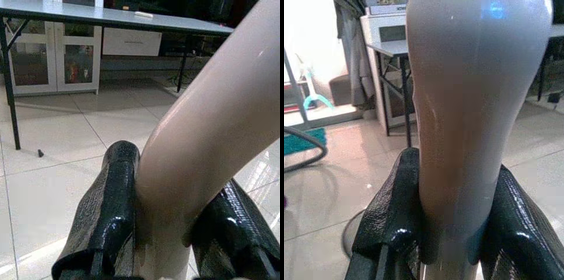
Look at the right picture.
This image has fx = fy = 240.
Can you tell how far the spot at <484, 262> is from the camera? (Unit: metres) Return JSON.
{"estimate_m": 0.066}
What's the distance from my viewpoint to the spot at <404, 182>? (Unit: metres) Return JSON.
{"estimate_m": 0.065}
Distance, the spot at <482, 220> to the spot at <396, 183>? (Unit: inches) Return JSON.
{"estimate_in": 1.0}
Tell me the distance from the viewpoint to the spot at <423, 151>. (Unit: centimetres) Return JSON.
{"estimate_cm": 5.7}
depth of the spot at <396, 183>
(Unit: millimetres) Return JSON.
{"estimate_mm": 66}
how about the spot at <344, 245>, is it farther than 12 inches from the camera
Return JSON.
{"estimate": true}
